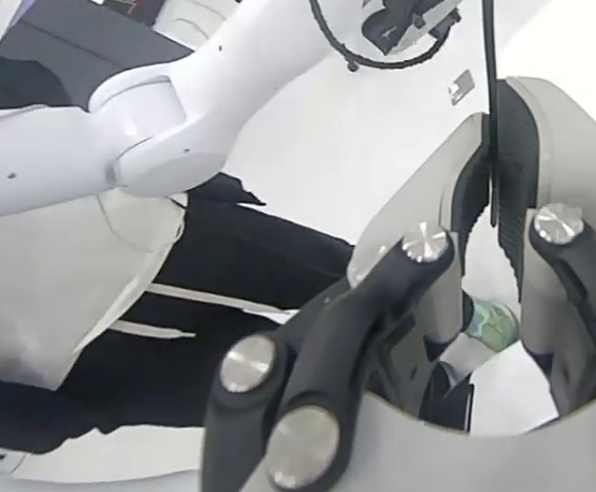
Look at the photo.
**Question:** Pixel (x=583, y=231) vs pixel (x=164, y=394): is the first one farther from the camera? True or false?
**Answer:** false

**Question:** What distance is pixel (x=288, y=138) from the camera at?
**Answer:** approx. 120.1 inches

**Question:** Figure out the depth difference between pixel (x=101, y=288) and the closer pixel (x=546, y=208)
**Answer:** approx. 28.9 inches

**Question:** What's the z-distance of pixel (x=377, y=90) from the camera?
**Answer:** approx. 91.8 inches

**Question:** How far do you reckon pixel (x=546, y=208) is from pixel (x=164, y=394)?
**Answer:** approx. 34.7 inches

